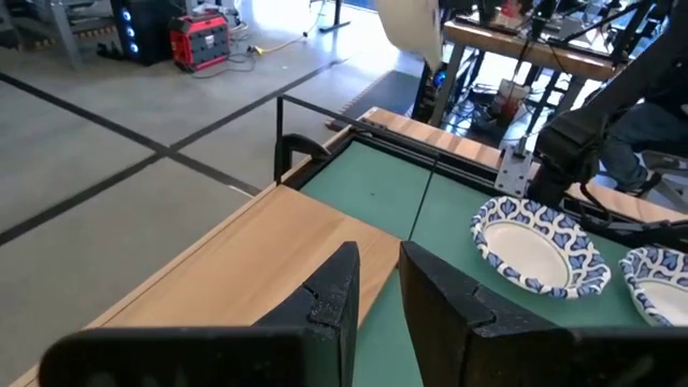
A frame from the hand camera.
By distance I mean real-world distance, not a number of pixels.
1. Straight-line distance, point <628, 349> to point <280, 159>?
~63 cm
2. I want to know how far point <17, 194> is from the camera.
~166 cm
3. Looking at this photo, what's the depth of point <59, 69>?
~284 cm
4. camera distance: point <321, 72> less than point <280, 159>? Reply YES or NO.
NO
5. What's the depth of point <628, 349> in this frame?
~4 cm
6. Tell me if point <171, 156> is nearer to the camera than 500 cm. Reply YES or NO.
YES
